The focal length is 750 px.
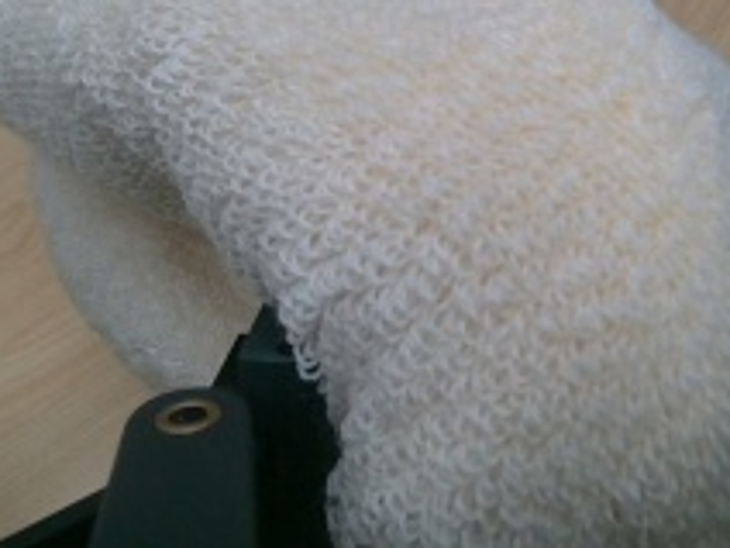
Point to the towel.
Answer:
[435, 180]

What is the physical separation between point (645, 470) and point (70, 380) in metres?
0.270

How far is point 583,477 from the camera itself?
0.061 metres

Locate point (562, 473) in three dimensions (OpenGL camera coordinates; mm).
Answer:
(16, -16, -61)

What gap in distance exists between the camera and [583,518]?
61 millimetres

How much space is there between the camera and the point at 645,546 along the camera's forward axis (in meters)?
0.061

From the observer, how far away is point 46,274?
31.1cm

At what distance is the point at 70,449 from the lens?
0.284 m

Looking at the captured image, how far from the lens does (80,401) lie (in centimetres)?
29.1

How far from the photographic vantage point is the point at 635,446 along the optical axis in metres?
0.061

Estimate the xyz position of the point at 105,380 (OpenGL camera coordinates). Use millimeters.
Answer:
(-98, -40, -294)

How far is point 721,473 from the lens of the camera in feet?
0.199
